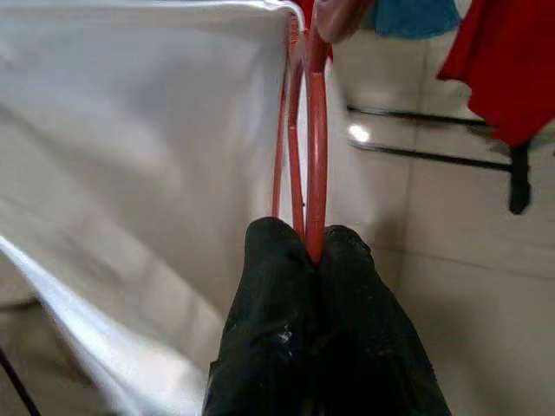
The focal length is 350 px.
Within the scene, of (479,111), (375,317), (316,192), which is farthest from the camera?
(479,111)

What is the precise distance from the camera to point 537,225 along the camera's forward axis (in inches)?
33.32

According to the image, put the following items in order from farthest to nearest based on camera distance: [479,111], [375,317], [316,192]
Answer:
[479,111], [316,192], [375,317]

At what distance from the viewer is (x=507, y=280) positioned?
81.6 cm

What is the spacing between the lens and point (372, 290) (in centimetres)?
6.6

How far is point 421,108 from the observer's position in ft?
3.385

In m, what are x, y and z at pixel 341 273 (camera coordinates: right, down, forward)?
(0.012, 0.014, 0.070)

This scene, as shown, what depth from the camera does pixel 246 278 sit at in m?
0.069

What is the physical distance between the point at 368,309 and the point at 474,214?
93.1cm

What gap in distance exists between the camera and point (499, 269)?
0.824m

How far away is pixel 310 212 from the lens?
8.2 centimetres

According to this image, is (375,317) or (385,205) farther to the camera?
(385,205)

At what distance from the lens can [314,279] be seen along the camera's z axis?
2.83 inches

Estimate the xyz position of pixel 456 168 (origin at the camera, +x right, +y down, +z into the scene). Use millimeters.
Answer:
(466, -95, 921)

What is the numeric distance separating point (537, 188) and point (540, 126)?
0.608 feet

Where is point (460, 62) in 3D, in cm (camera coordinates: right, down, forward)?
(40.6, -31.8, 78.6)

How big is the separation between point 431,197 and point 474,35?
1.218 feet

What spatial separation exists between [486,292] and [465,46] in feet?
1.800

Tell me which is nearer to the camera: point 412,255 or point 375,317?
point 375,317

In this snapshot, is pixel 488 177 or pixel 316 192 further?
pixel 488 177

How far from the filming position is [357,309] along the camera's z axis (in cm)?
6.3

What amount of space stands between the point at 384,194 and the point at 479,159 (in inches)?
10.59

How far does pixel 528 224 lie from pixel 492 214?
0.275ft
